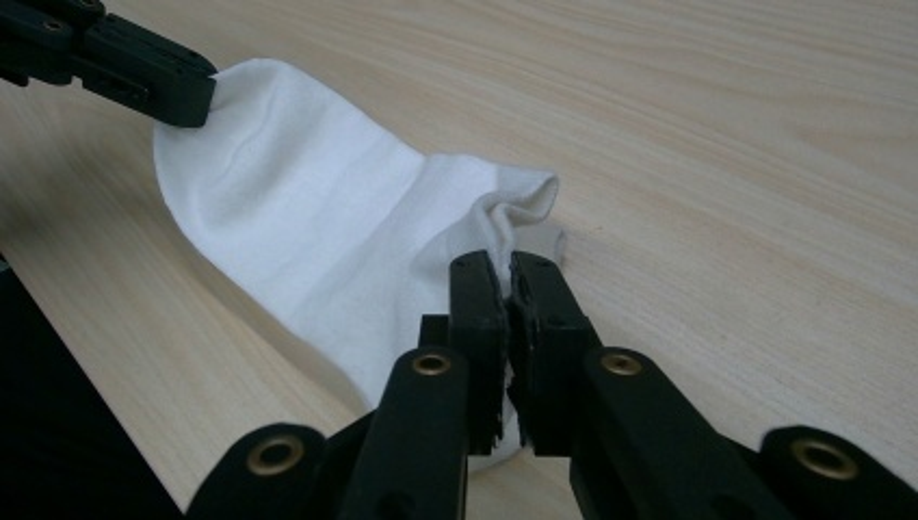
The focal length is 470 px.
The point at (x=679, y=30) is 0.0 cm above the table.
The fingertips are 5.2 cm off the table.
